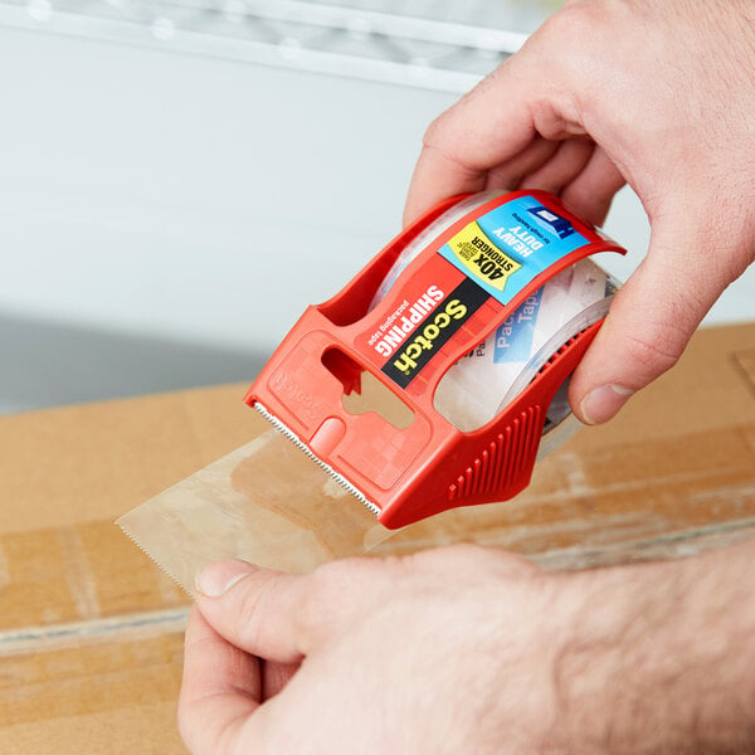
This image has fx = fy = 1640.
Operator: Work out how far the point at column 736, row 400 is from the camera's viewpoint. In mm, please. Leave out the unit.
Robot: 593
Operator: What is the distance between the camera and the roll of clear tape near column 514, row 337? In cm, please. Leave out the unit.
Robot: 47.0
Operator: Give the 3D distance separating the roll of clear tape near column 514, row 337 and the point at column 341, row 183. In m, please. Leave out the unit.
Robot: 0.207
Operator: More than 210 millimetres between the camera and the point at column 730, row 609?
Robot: Yes
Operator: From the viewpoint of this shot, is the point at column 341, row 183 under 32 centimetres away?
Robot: No
